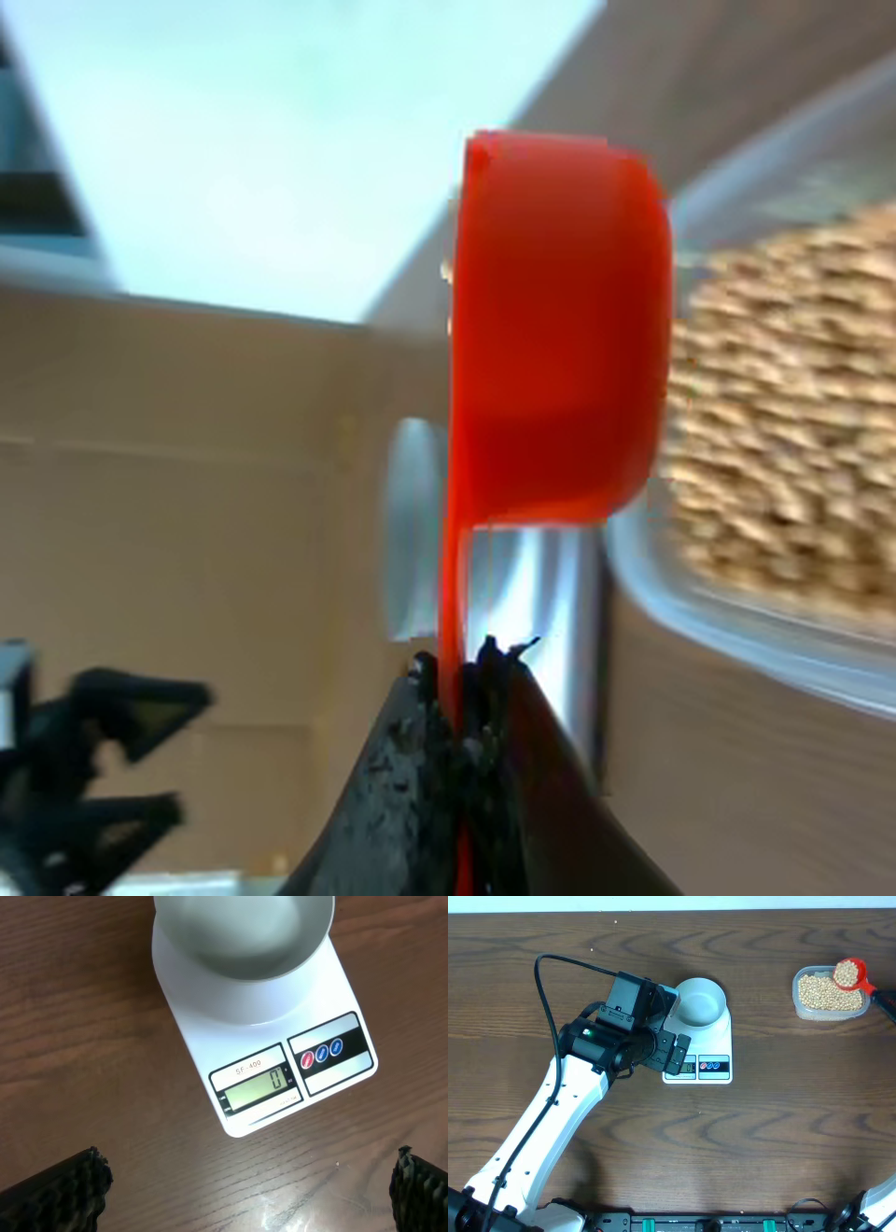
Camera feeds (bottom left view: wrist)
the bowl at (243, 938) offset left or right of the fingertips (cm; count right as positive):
-0.7
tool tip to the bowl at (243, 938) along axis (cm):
18.9
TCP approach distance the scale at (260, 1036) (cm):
16.9
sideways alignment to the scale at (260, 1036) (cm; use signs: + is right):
+0.7
